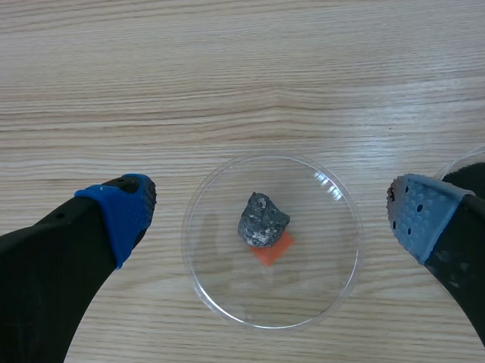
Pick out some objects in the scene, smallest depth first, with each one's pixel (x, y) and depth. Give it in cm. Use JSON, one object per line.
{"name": "dark gray rock", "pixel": [261, 224], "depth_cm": 15.6}
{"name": "clear petri dish", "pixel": [312, 278], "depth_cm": 15.6}
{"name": "clear petri dish", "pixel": [474, 157], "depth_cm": 15.8}
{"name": "orange square piece", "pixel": [267, 255], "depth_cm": 16.2}

